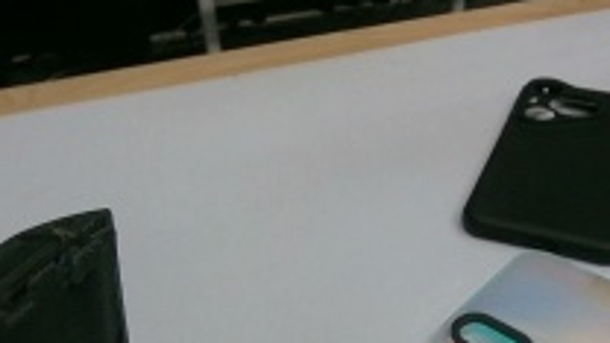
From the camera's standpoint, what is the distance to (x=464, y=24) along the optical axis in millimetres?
583

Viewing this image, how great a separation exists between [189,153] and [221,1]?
1498 millimetres

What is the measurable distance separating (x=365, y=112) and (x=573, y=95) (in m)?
0.131

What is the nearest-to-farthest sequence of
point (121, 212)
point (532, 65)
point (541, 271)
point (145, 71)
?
point (541, 271) → point (121, 212) → point (532, 65) → point (145, 71)

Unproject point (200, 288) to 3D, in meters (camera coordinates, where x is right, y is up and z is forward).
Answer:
(-0.044, -0.051, 0.278)

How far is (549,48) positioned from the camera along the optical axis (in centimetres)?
47.5

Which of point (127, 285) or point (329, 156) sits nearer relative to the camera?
point (127, 285)

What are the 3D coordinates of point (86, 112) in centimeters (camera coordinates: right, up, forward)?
(-13.9, 3.7, 43.1)

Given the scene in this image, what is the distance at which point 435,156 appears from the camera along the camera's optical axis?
0.355 metres

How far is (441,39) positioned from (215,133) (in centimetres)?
21.0

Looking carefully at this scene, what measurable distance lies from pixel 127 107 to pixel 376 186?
0.190 metres

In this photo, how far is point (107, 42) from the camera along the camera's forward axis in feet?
5.936

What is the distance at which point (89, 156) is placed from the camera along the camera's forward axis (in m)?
0.383

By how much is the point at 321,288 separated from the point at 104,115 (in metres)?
0.222

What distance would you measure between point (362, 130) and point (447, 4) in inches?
67.52

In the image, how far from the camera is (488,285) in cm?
25.6

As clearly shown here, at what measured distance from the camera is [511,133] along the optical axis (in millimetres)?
351

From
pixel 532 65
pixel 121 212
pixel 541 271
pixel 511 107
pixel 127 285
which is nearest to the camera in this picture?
pixel 541 271

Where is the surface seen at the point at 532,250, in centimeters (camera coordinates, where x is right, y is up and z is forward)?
(10.5, -3.6, 28.3)

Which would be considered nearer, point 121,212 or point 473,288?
point 473,288

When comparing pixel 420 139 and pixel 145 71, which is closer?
pixel 420 139

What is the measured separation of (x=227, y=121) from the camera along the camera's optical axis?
0.408 metres

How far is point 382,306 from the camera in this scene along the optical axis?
260mm
